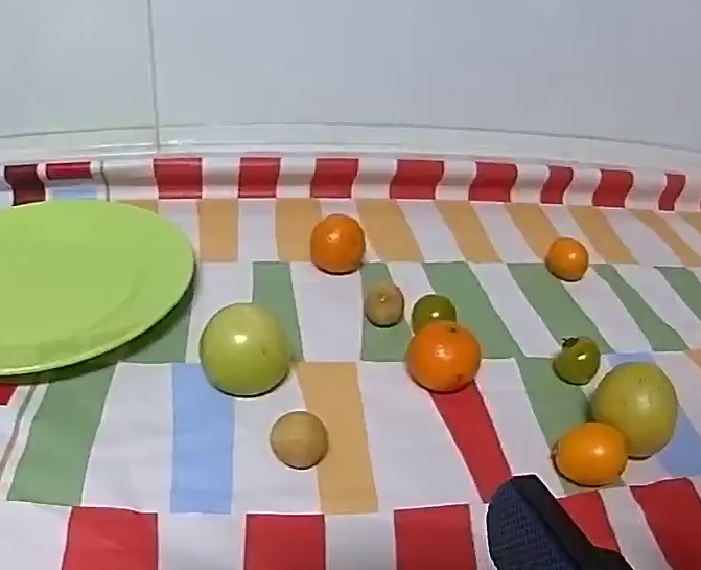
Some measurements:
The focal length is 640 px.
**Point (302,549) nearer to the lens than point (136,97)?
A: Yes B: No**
A: Yes

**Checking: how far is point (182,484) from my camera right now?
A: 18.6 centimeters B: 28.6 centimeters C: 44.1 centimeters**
B: 28.6 centimeters

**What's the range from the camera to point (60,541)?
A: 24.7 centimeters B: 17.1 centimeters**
A: 24.7 centimeters

